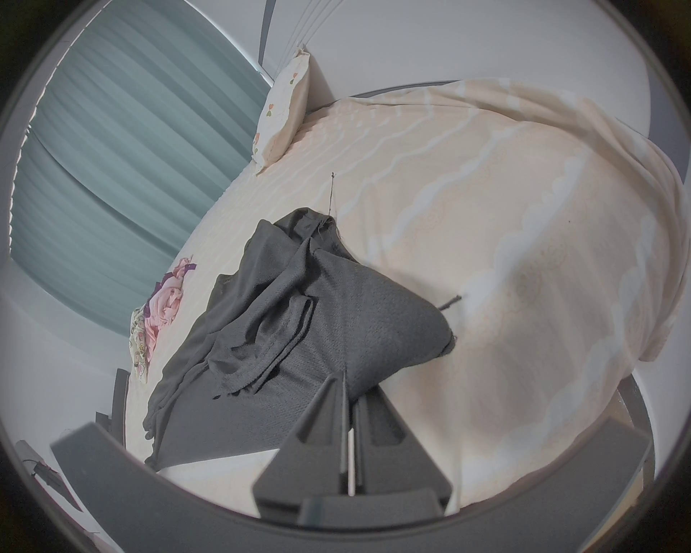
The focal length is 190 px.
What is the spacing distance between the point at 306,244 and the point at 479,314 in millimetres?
131

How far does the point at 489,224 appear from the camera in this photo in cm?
10.1

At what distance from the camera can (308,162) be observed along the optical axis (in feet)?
1.136

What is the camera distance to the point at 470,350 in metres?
0.080

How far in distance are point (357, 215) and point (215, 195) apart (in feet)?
5.440

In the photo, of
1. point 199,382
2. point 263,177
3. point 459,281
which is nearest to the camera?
point 459,281

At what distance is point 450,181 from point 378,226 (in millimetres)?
74

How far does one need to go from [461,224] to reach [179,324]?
57.0 centimetres

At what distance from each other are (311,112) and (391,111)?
23.03 inches

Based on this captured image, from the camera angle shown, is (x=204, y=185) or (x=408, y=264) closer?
(x=408, y=264)

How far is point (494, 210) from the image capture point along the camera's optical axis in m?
0.102

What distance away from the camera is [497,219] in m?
0.099

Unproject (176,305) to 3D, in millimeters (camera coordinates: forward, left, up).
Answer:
(423, 486, -82)

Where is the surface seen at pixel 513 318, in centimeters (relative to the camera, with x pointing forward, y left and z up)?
(7.4, -8.7, -2.2)

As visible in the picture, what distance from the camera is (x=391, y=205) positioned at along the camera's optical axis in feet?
0.517

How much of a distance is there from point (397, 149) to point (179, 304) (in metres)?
0.636

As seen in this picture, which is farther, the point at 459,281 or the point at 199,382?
the point at 199,382

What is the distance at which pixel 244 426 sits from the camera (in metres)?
0.117

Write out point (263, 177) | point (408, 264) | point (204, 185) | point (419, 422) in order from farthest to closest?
point (204, 185) → point (263, 177) → point (408, 264) → point (419, 422)

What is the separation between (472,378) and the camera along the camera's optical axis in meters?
0.074

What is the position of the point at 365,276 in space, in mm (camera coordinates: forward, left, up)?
(115, -13, 0)

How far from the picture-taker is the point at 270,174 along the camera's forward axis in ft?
1.487

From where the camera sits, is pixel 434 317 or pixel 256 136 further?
pixel 256 136
